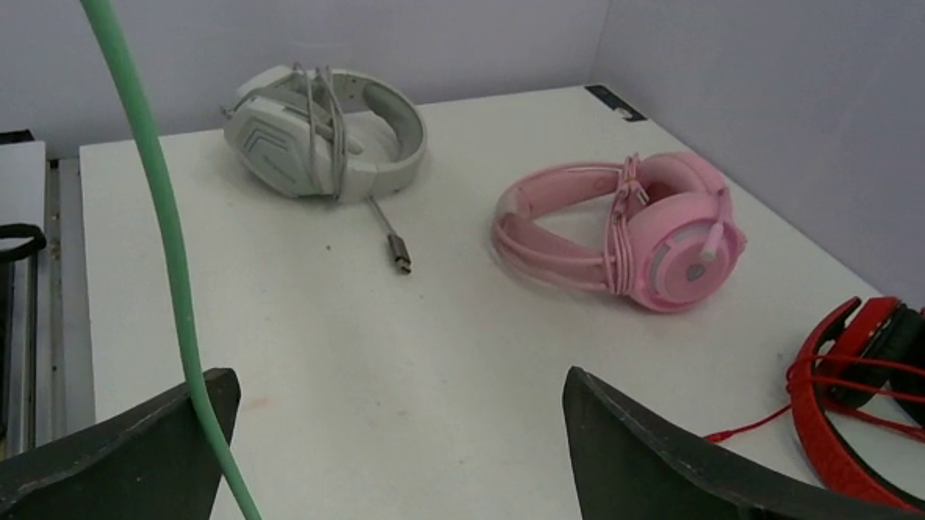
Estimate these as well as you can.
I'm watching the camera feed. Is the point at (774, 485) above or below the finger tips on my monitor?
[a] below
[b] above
[a]
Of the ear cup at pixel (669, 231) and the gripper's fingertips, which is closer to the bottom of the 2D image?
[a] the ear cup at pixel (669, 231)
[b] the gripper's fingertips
[b]
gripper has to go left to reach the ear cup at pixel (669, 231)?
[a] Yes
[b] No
[b]
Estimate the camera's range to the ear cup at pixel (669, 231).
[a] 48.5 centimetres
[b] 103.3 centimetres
[a]
